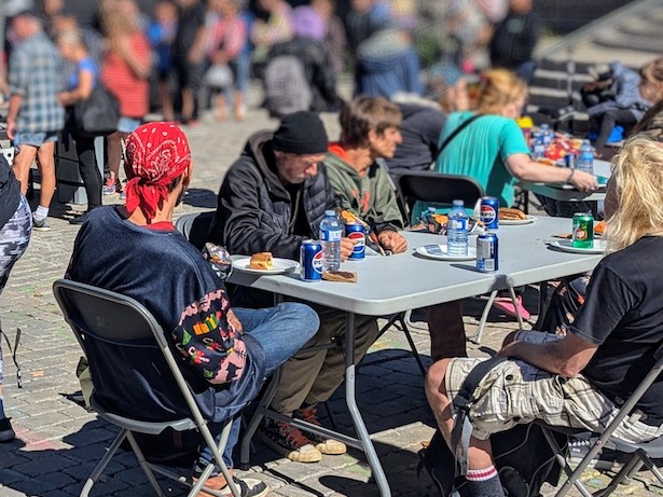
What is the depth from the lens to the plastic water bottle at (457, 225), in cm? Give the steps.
Opposite edges: (457, 200), (457, 257)
Physical size parallel to the image plane ~ 23.8 cm
Size in pixels = 257 - 200 = 57 px
Focal length ~ 1350 px
Depth = focal length * physical size / size in pixels = 1350 * 23.8 / 57 = 563.7 cm
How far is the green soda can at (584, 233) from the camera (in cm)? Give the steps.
Opposite edges: (583, 212), (581, 248)
Physical size parallel to the image plane ~ 15.4 cm
Size in pixels = sqrt((583 - 581)**2 + (248 - 212)**2) = 36 px
Depth = focal length * physical size / size in pixels = 1350 * 15.4 / 36 = 577.5 cm
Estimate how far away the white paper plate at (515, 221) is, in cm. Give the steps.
Opposite edges: (499, 221), (536, 219)
Physical size parallel to the image plane ~ 17.4 cm
Size in pixels = sqrt((536 - 499)**2 + (221 - 219)**2) = 37 px
Depth = focal length * physical size / size in pixels = 1350 * 17.4 / 37 = 634.9 cm
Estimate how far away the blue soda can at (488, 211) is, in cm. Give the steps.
Opposite edges: (489, 196), (489, 230)
Physical size parallel to the image plane ~ 15.0 cm
Size in pixels = 230 - 196 = 34 px
Depth = focal length * physical size / size in pixels = 1350 * 15.0 / 34 = 595.6 cm
